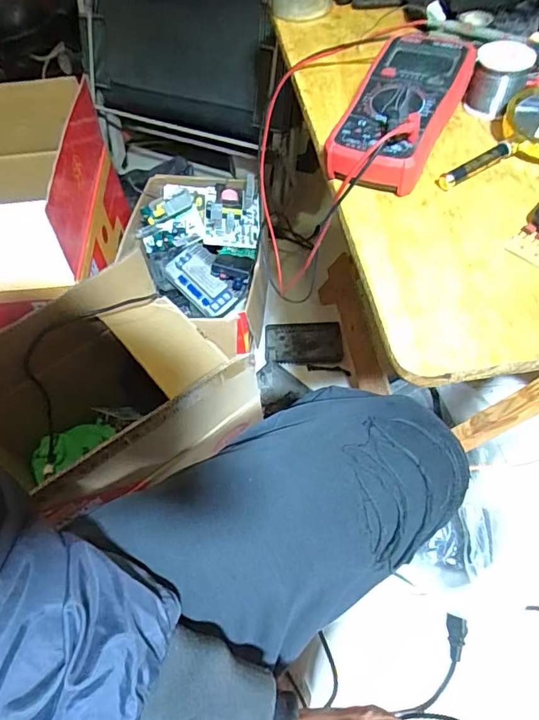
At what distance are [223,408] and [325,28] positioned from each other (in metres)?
0.50

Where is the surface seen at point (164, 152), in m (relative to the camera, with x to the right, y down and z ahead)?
(-0.295, -0.579, 1.359)

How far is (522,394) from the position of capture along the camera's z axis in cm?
62.5

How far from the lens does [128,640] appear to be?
0.876ft

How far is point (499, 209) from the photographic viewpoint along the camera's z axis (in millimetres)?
419

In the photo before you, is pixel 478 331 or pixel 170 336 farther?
pixel 170 336

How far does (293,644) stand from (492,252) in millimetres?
340

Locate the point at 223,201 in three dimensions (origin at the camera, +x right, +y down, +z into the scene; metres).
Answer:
(-0.088, -0.305, 0.937)

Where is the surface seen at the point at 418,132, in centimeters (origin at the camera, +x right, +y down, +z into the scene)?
(12.6, -19.2, 41.1)

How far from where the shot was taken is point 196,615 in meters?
0.34

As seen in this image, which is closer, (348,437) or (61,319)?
(348,437)

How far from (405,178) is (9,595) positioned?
1.379ft

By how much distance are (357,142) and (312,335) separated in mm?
619

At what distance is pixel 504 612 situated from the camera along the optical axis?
707 mm

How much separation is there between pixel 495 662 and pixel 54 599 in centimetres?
66.1

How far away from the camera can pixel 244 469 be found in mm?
368

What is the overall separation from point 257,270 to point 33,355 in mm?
420

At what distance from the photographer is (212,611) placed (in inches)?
13.33

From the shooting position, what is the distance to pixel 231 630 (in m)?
0.34

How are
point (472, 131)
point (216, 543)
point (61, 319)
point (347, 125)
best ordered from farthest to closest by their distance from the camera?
1. point (61, 319)
2. point (472, 131)
3. point (347, 125)
4. point (216, 543)

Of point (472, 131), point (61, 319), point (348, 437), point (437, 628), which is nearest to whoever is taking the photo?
point (348, 437)

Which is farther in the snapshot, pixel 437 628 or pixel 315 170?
pixel 315 170

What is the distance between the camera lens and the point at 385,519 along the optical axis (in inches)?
14.09
